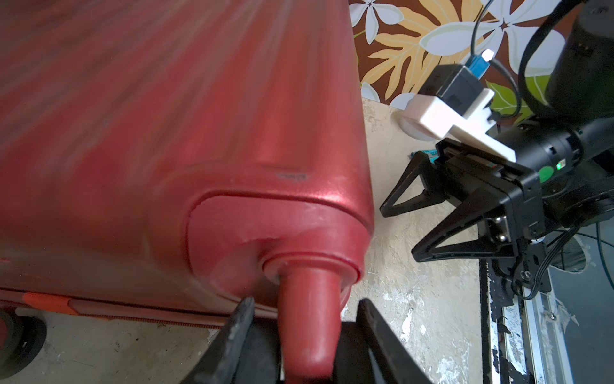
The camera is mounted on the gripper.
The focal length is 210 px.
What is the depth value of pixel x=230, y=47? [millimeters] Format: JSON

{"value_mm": 118}

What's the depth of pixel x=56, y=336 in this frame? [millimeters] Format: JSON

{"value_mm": 249}

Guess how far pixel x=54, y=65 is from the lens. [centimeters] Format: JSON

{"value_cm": 11.1}

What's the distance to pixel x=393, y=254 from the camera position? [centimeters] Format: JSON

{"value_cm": 33.4}

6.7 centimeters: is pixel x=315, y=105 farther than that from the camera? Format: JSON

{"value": true}

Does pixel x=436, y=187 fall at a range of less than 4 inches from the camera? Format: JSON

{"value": false}

